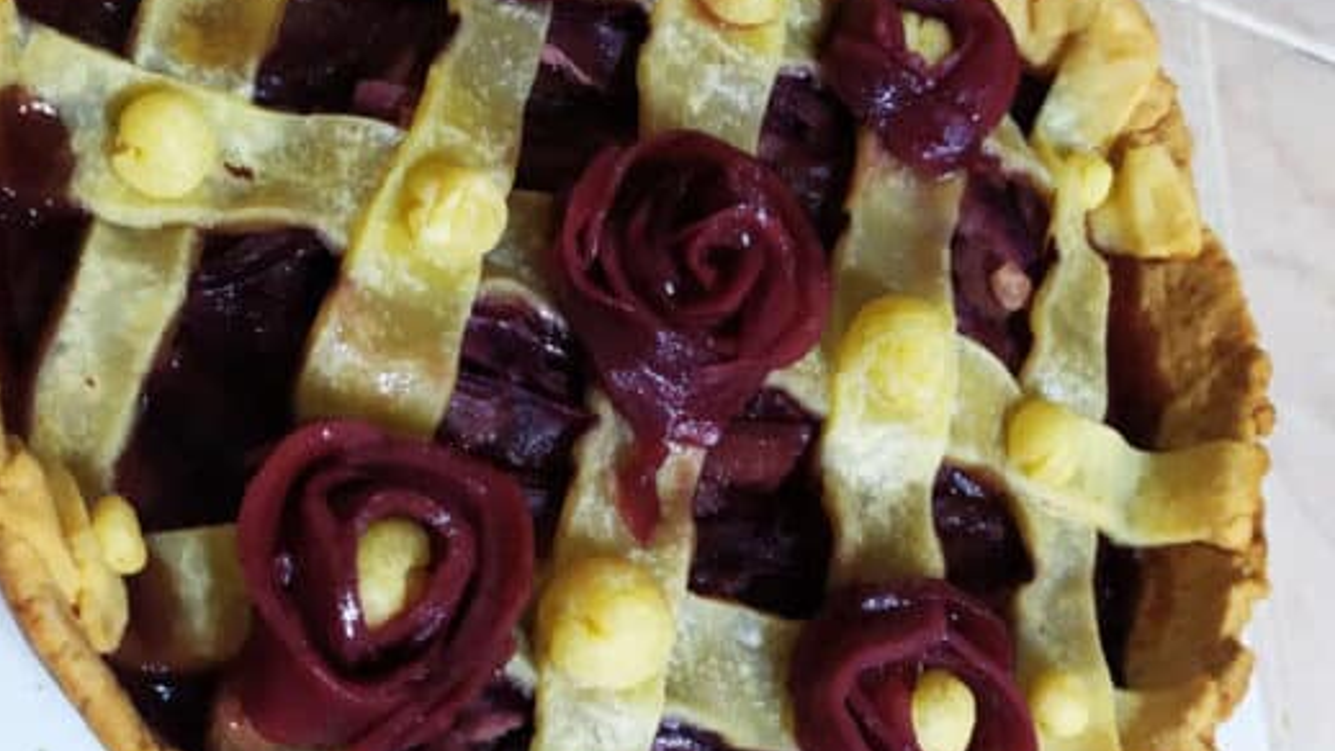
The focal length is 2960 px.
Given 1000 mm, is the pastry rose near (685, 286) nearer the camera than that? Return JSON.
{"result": true}

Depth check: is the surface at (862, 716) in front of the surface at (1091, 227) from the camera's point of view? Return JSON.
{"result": true}

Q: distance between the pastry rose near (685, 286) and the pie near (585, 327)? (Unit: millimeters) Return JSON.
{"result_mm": 19}

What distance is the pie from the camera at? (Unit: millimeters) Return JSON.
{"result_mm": 501}

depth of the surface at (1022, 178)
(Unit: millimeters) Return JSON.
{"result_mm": 572}

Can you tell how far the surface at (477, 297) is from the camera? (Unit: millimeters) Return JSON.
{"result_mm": 508}

